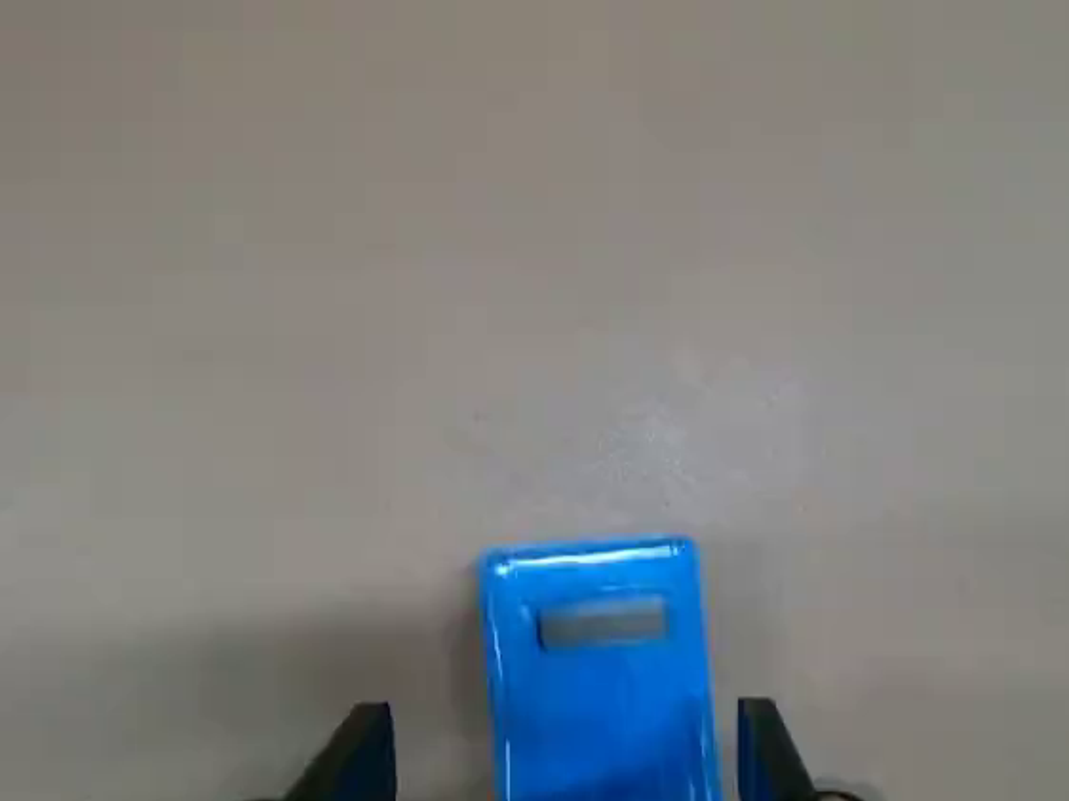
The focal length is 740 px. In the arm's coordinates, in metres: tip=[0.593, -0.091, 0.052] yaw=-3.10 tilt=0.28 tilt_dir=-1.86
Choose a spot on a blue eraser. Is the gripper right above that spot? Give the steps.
Blue eraser: pixel (605, 723)
Spot straight below the gripper: (569, 712)
Gap right in the image ≈ 0.008 m
Gap up in the image ≈ -0.003 m
Image right, in the arm's axes = (cos(yaw), sin(yaw)) = (cos(-3.10), sin(-3.10)) = (-0.999, -0.042)
Image up, in the arm's axes = (-sin(yaw), cos(yaw)) = (0.042, -0.999)
Move = gap right × image right + gap up × image up = 0.008 × (-0.999, -0.042) + (-0.003) × (0.042, -0.999) = (-0.008, 0.003) m
New position = tip + move = (0.593, -0.091) + (-0.008, 0.003) = (0.585, -0.088) m
Distance to move = √((-0.008)² + 0.003²) = 0.009 m
Lined up (within 0.02 m)? 0.009 < 0.02, so yes
